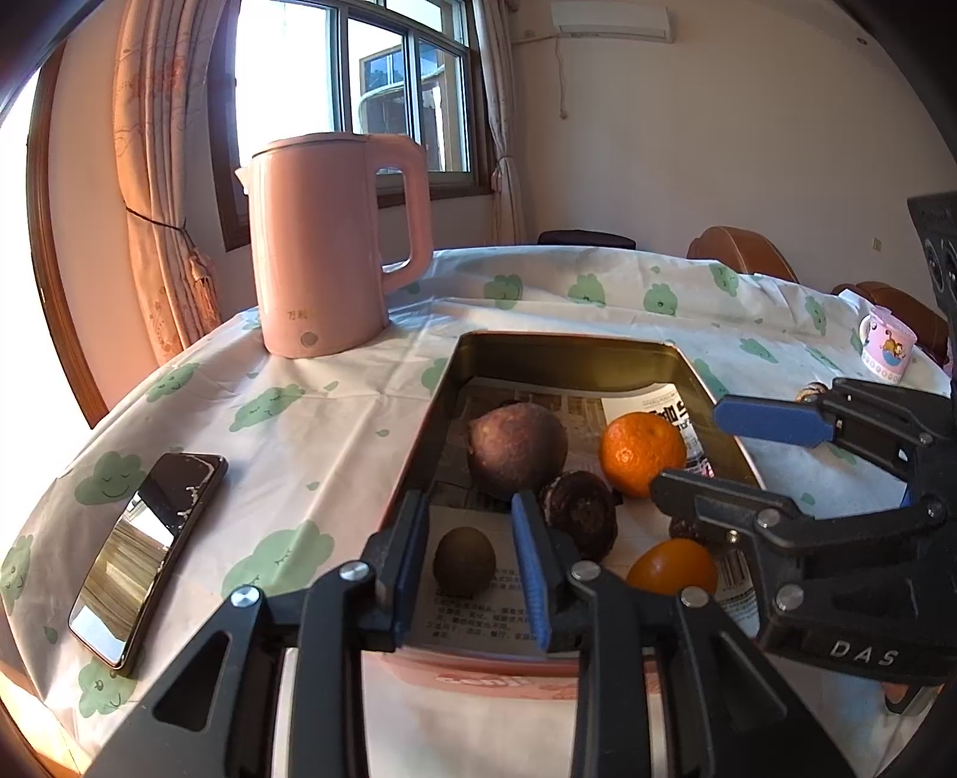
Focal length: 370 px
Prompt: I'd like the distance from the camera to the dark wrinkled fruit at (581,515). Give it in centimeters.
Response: 13.8 centimeters

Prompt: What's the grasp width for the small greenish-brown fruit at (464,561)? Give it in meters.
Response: 0.024 meters

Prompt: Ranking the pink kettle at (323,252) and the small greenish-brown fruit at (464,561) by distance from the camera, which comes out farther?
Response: the pink kettle

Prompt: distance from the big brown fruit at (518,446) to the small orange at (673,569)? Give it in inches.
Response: 3.2 inches

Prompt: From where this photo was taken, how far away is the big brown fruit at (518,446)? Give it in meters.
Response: 0.151 meters

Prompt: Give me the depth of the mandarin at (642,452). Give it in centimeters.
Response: 15.5 centimeters

